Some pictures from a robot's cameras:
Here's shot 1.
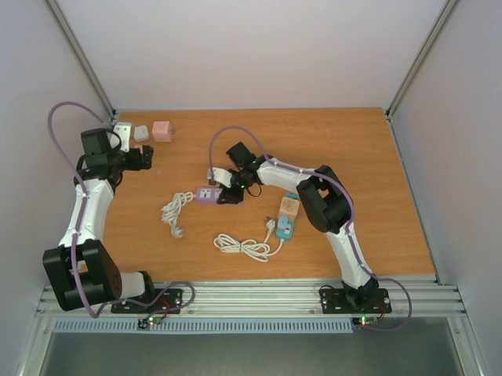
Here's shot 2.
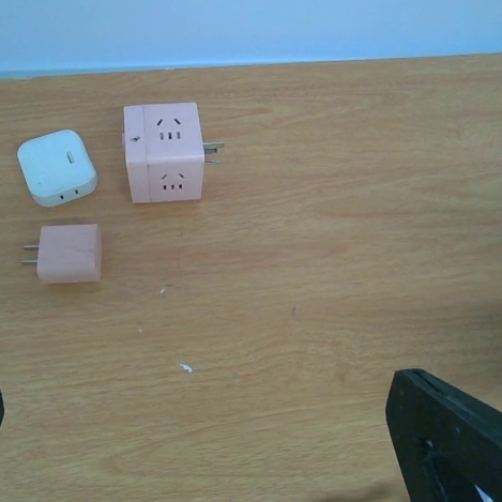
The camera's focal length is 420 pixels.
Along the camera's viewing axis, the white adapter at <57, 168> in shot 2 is 35.5 cm out.
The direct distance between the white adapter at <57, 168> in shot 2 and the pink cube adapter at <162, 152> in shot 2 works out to 10.2 cm.
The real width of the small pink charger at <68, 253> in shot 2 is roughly 4.5 cm.
